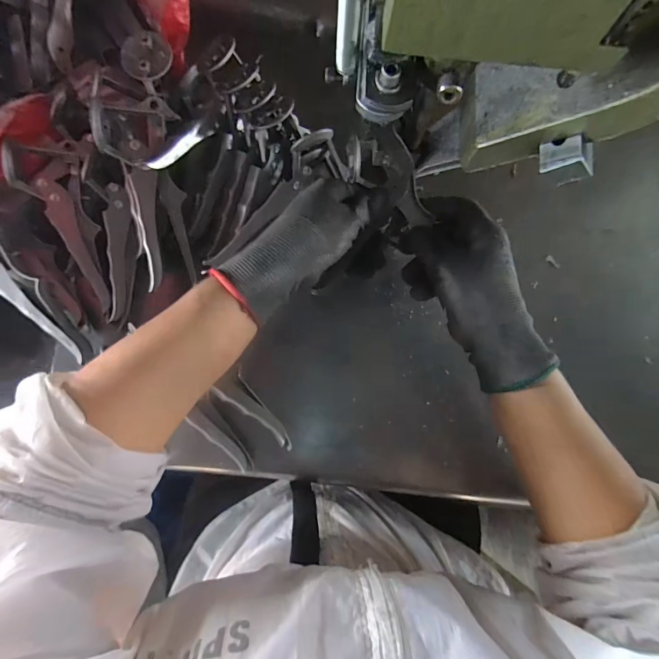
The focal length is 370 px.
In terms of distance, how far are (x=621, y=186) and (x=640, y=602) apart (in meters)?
0.386

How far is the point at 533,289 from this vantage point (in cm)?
38.7

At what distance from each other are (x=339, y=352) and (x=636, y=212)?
0.355 meters

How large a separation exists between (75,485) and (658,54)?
338mm

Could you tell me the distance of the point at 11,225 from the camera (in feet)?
1.107

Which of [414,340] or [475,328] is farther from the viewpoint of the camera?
[414,340]

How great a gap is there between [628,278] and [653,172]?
0.125 meters

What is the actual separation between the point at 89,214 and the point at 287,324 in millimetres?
212

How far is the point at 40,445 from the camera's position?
0.189 metres

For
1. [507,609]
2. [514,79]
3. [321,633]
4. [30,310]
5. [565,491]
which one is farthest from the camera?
[30,310]

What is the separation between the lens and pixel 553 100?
0.613 feet

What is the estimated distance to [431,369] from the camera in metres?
0.373

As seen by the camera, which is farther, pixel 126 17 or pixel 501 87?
pixel 126 17

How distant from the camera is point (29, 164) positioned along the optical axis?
1.150 feet

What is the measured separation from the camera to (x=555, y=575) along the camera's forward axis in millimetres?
273

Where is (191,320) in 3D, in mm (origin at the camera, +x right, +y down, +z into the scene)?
(-85, -6, 231)

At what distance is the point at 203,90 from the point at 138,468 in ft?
1.182

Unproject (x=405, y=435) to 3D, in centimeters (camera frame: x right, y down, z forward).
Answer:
(7.4, 10.2, 36.3)

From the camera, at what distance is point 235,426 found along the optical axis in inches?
14.16

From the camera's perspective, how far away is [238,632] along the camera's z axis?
177mm

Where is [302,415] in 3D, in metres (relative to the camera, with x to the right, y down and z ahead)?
(-0.027, 0.086, 0.374)

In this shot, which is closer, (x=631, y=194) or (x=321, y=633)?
(x=321, y=633)

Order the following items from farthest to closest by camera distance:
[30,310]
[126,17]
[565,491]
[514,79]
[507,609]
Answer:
[126,17]
[30,310]
[565,491]
[507,609]
[514,79]
